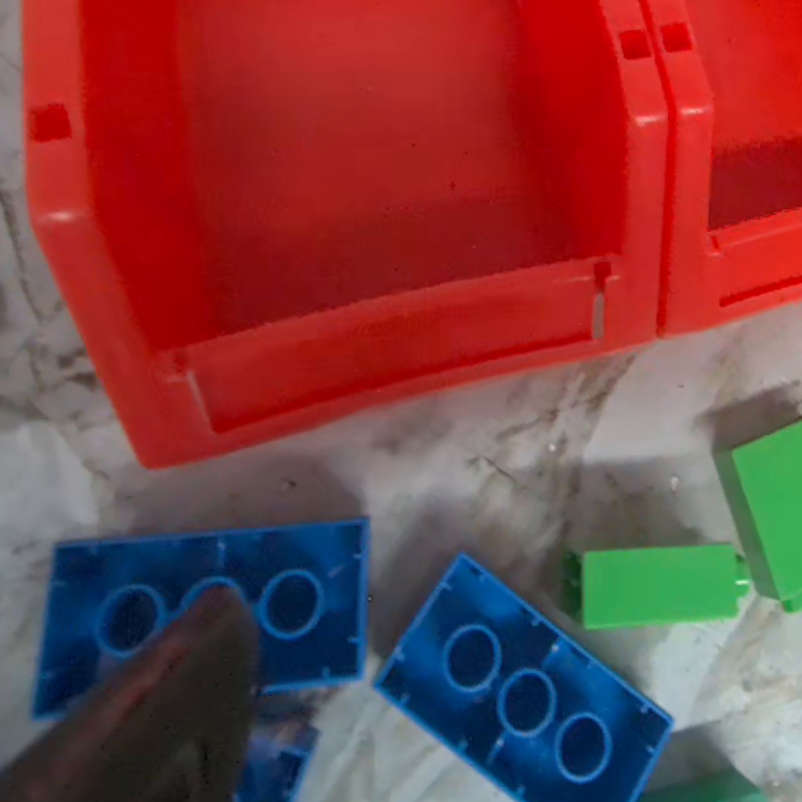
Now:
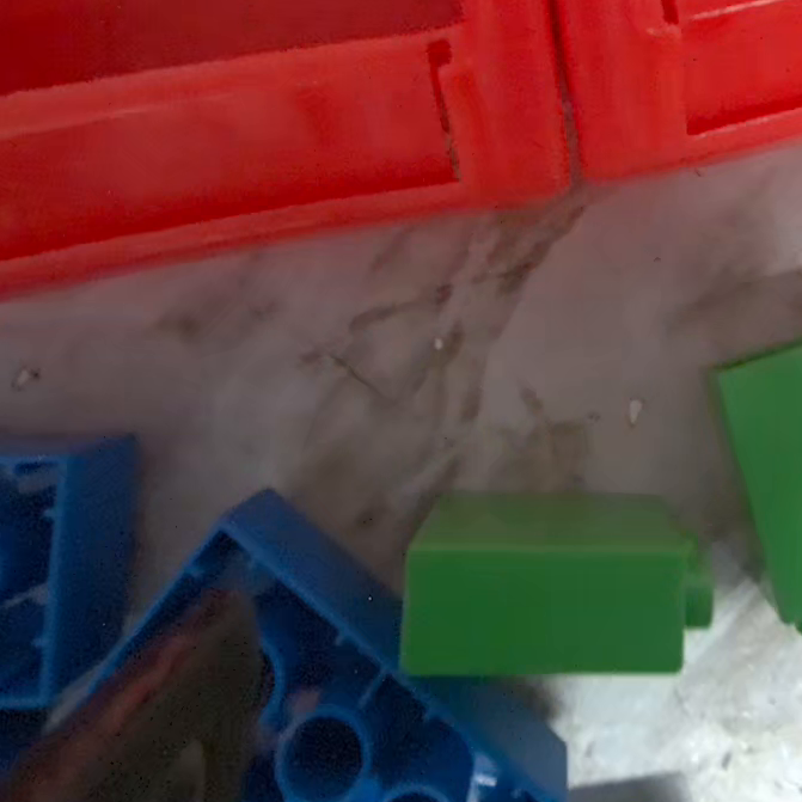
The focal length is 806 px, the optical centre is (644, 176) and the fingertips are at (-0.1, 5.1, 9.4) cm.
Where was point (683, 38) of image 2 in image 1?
[721, 257]
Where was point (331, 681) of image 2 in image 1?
[527, 652]
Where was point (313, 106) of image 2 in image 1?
[525, 301]
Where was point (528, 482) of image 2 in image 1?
[612, 534]
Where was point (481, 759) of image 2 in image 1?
[623, 688]
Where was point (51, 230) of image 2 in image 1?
[374, 377]
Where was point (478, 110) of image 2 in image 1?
[618, 300]
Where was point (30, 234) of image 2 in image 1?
[362, 380]
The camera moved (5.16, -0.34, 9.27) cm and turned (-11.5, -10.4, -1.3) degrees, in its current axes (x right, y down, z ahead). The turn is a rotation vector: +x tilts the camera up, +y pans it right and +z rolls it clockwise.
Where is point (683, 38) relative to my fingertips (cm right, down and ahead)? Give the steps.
In image 1: (721, 257)
Lens distortion: small
With the camera's turn undone = (721, 257) rotated by (11.5, 10.4, 1.3) degrees = (873, 98)
Disparity in x = 873 − 683 = 190 px
Pixels from centre = 873 − 644 = 229 px
Depth = (focal length × move right − pixels from centre × move ahead) / disparity = (806 × 5.16 − 229 × 9.27) / 190 = (4158.96 − 2122.83) / 190 = 2036.13 / 190 = 10.7 cm
Right of the camera = (x − centre x) × depth / focal length = (683 − 644) × 10.7 / 806 = 0.5 cm
Down from the camera = (y − centre y) × depth / focal length = (38 − 176) × 10.7 / 806 = -1.8 cm
Offset = (right, down, depth) − fingertips = (0.5, -1.8, 10.7) − (-0.1, 5.1, 9.4) = (0.6, -6.9, 1.3) cm
Between the fingers? no
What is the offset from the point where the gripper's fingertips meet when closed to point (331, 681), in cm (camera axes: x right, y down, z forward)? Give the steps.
In image 1: (527, 652)
Lens distortion: small
With the camera's turn undone = (527, 652) rotated by (11.5, 10.4, 1.3) degrees = (670, 450)
Disparity in x = 670 − 331 = 339 px
Pixels from centre = 670 − 644 = 26 px
Depth = (focal length × move right − pixels from centre × move ahead) / disparity = (806 × 5.16 − 26 × 9.27) / 339 = (4158.96 − 241.02) / 339 = 3917.94 / 339 = 11.6 cm
Right of the camera ≈ -4.5 cm
Down from the camera ≈ 6.8 cm
Offset = (right, down, depth) − fingertips = (-4.5, 6.8, 11.6) − (-0.1, 5.1, 9.4) = (-4.4, 1.7, 2.2) cm
Between the fingers? no
